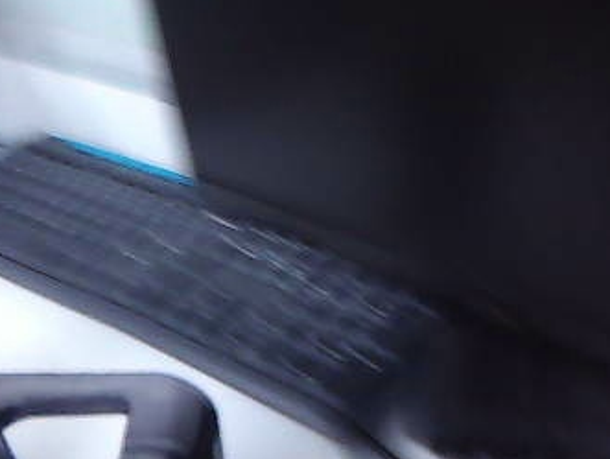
Which of the spot at (454, 133) and the spot at (181, 317) is at the front, depth-wise?
(a) the spot at (181, 317)
(b) the spot at (454, 133)
(b)
Between the spot at (509, 268) and the spot at (360, 345), what's closest to the camera?
(a) the spot at (360, 345)
(b) the spot at (509, 268)
(b)
How much extra depth does the spot at (89, 153) have over the spot at (605, 122)?
(a) 85.4 centimeters
(b) 123.7 centimeters
(c) 59.0 centimeters
(d) 40.7 centimeters
(d)
